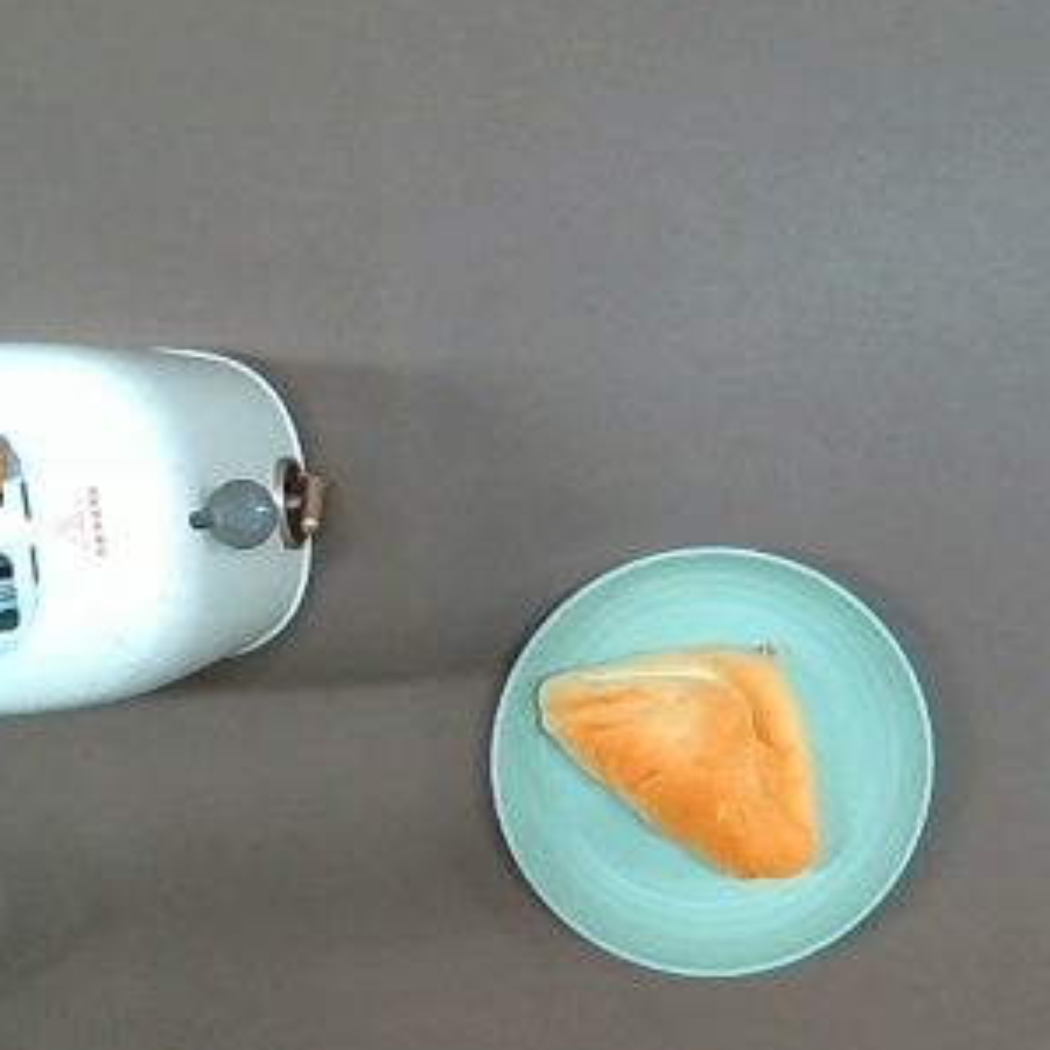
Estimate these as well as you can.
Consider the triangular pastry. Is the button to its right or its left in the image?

Left

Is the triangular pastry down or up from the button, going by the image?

Down

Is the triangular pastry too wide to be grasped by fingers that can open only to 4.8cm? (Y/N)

Y

